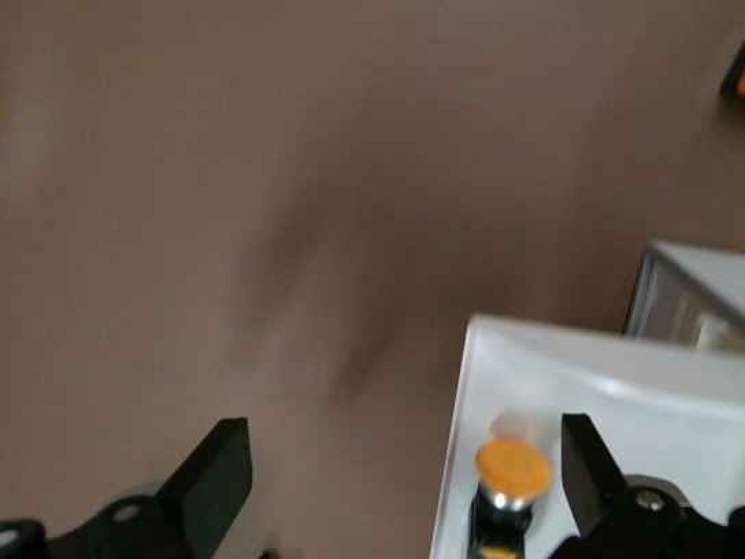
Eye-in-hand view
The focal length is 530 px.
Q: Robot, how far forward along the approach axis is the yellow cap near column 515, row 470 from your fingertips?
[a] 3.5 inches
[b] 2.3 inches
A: [a] 3.5 inches
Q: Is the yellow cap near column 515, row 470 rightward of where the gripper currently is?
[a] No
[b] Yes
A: [b] Yes
